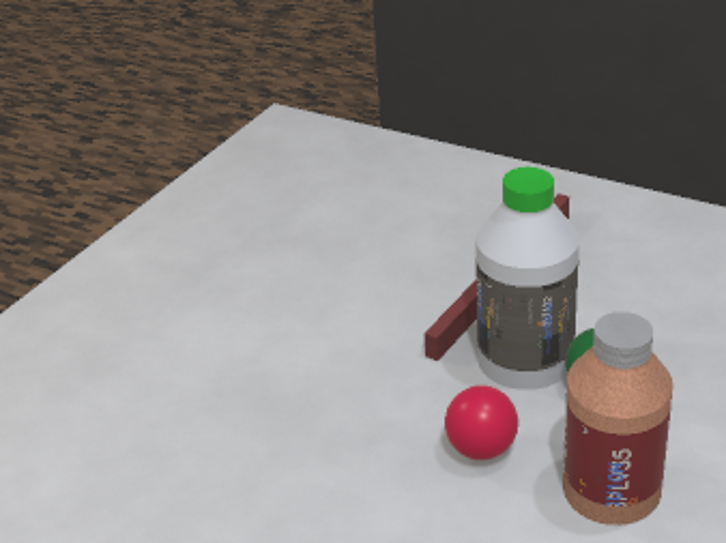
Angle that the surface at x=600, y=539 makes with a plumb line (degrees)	90
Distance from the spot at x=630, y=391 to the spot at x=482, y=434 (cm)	10
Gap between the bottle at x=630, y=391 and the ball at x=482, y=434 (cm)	3
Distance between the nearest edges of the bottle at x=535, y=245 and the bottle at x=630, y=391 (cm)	6
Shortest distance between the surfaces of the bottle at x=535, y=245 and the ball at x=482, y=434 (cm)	4
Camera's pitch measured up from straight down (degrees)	54
